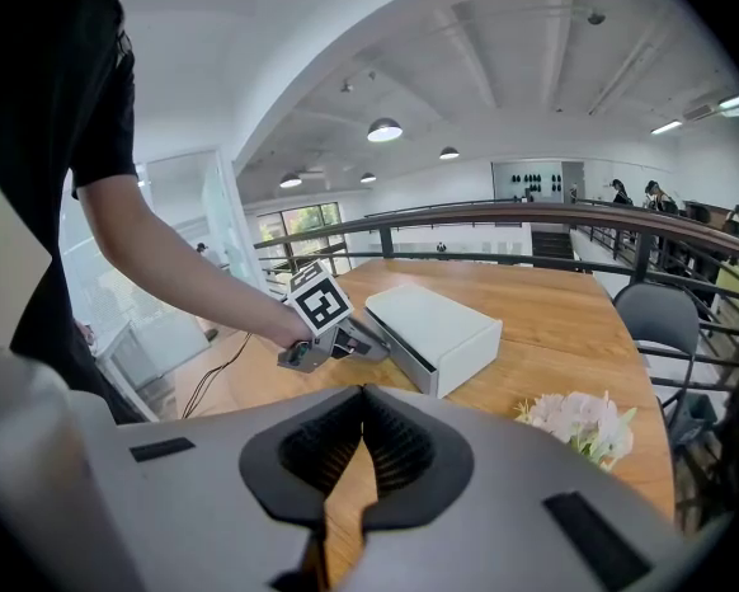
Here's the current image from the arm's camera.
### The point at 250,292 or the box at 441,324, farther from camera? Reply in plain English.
Seen from the camera, of the point at 250,292 and the box at 441,324 the further one is the box at 441,324.

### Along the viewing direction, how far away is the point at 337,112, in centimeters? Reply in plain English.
The range from the camera to the point at 337,112 is 287.6 cm.

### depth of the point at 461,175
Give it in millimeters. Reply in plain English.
Seen from the camera, the point at 461,175 lies at a depth of 4777 mm.

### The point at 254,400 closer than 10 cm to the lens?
No.

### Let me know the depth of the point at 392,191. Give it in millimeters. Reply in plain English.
From the lens, the point at 392,191 is about 5892 mm away.

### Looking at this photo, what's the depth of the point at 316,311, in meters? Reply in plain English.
The z-distance from the camera to the point at 316,311 is 0.239 m.

